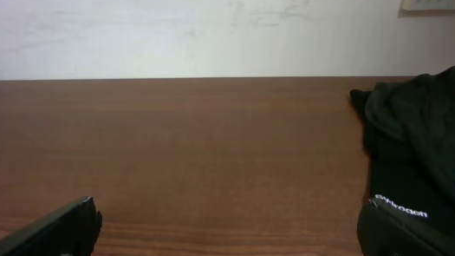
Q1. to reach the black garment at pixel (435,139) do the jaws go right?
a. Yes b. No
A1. a. Yes

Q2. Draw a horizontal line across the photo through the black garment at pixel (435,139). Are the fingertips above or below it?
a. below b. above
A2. a. below

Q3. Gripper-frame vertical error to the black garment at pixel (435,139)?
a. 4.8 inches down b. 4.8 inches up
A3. a. 4.8 inches down

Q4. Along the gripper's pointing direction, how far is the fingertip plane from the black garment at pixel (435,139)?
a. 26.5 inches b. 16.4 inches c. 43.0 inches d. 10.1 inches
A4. d. 10.1 inches

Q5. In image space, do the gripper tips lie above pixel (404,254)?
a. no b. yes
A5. b. yes

